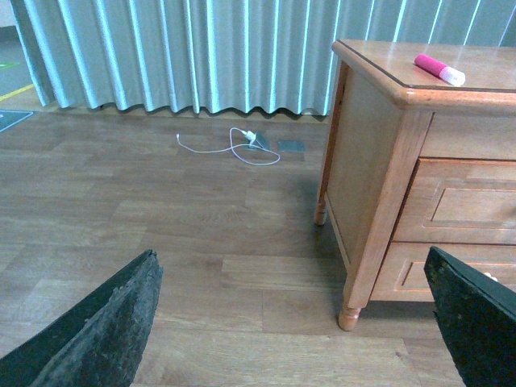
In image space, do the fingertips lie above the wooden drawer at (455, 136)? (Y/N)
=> N
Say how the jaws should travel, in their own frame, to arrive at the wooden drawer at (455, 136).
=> right by 9.7in, down by 2.8in, forward by 12.5in
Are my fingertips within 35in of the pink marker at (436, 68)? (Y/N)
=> Y
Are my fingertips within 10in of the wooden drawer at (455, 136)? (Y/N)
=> N
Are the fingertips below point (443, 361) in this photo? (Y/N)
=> N
